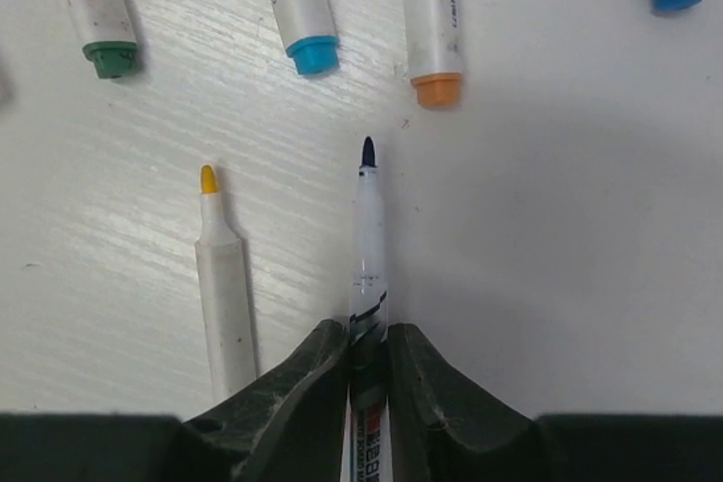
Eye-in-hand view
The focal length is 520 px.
Question: If the robot turned its wrist camera as little as possible so that the bare yellow-tipped pen seen at (209, 174) just slipped out of view, would it turn right or left?
Answer: right

Question: Is the gripper's right side, from the camera's view, the side facing the bare yellow-tipped pen seen at (209, 174)?
Answer: no

